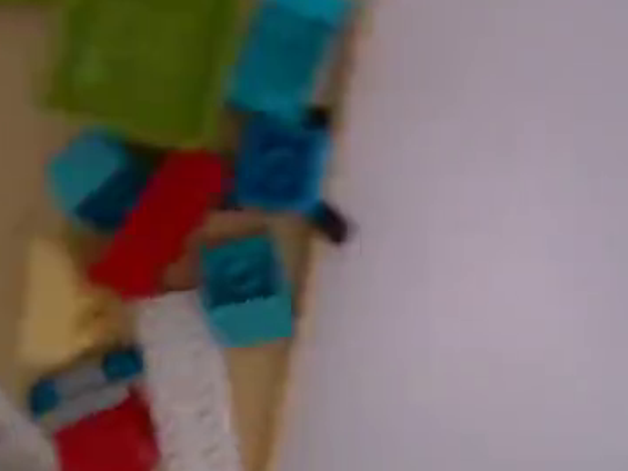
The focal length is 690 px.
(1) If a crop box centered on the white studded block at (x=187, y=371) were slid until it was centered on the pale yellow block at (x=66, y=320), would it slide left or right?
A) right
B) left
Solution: B
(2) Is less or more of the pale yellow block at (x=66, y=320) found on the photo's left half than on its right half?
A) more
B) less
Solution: A
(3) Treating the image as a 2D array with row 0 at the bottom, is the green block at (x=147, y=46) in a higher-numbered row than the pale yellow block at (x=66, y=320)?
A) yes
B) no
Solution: A
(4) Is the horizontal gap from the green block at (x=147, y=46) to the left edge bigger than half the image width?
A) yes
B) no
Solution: B
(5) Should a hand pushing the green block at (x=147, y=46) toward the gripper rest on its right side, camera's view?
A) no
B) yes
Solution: A
